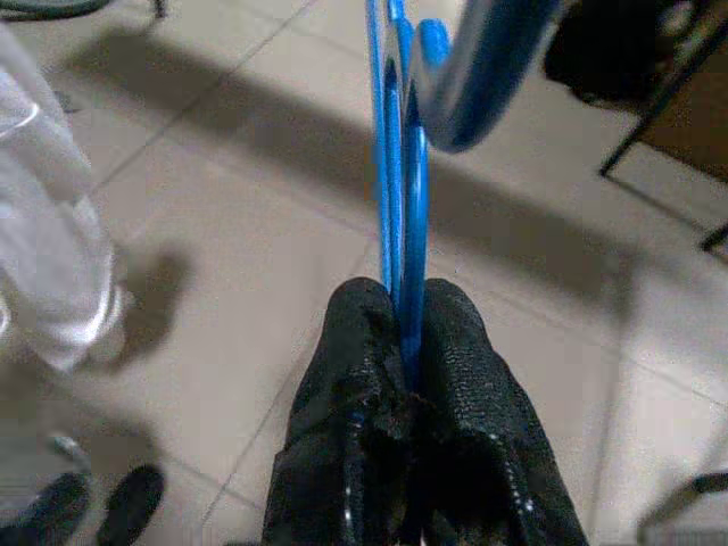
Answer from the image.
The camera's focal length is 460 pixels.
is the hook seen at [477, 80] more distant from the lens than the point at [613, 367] no
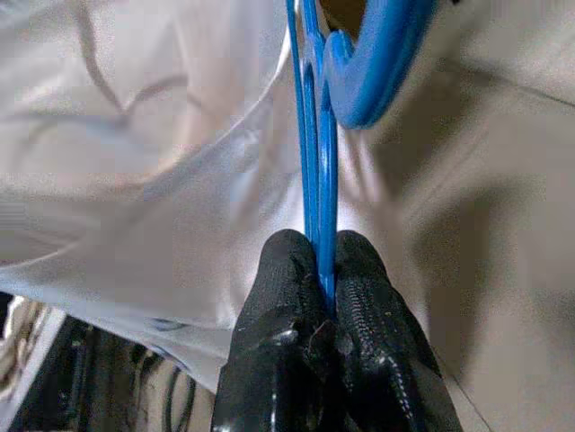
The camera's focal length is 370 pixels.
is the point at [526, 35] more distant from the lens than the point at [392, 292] yes
